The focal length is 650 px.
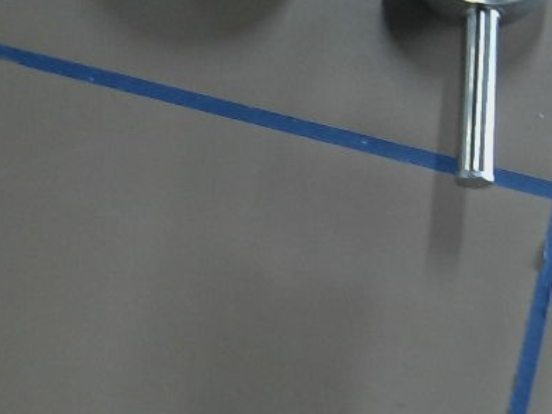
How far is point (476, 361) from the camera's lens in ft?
1.152

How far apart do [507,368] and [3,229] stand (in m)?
0.300

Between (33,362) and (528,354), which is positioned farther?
(33,362)

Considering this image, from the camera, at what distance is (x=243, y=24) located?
39.3cm

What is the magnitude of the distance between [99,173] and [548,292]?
0.267 m

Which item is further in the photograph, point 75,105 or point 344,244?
point 75,105

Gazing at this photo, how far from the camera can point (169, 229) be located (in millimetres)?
383

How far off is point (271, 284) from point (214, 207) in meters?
0.056

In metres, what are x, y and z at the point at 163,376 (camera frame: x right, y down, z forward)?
(-0.063, 0.095, 0.373)

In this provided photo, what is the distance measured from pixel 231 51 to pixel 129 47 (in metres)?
0.062

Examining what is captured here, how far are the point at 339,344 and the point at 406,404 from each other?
4.9cm

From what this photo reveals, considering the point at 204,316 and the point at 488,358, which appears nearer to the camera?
the point at 488,358

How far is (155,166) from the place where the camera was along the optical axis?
15.32 inches

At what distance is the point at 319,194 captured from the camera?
1.228 ft

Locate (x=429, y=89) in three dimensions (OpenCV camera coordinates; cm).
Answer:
(9.0, -6.9, 37.4)

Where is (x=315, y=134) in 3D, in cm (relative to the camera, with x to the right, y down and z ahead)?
(2.3, -4.3, 37.9)

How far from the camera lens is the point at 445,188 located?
36.5cm

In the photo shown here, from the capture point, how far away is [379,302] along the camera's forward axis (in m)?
0.362

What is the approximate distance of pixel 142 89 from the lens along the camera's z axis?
1.300 ft

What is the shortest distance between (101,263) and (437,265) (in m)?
0.193

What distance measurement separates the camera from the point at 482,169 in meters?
0.306
